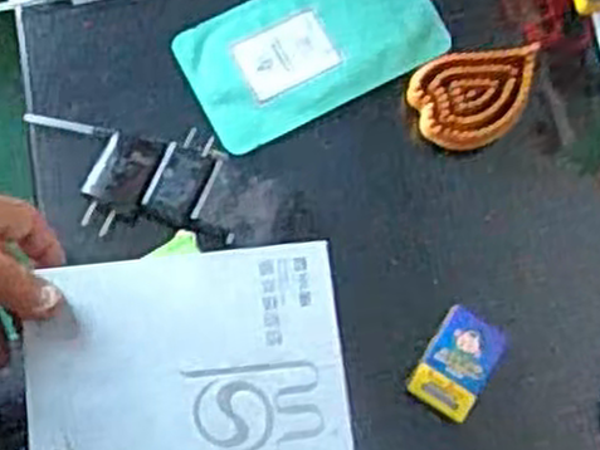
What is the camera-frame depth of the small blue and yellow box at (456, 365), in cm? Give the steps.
Edge pixels: (483, 319), (430, 410)
Physical size across the line of sight ~ 6.3 cm
Size in the image = sqrt((483 - 430)**2 + (410 - 319)**2) = 105 px
Focal length ~ 980 px
Distance from the camera = focal length * physical size / size in the image = 980 * 6.3 / 105 = 58.8 cm
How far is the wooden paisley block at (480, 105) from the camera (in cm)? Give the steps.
Edge pixels: (404, 98), (529, 98)
Physical size across the line of sight ~ 7.8 cm
Size in the image = 529 - 404 = 125 px
Distance from the camera = focal length * physical size / size in the image = 980 * 7.8 / 125 = 61.2 cm
